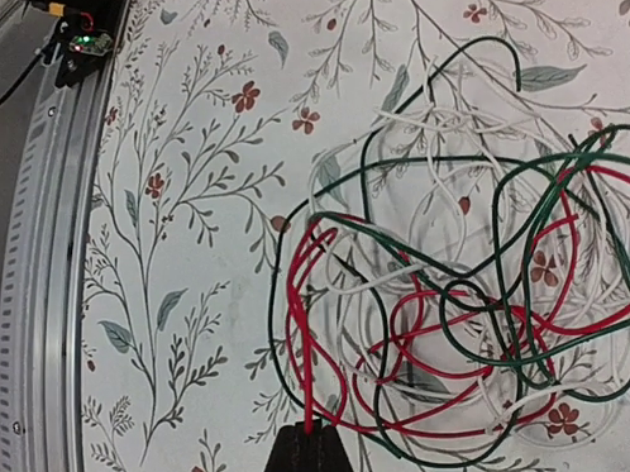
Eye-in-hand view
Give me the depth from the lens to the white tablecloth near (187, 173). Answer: About 23.9 centimeters.
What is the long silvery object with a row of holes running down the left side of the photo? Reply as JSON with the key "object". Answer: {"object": "metal rail"}
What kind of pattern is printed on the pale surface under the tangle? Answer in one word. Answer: floral
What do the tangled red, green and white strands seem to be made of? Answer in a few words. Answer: plastic-coated wire or plastic cord
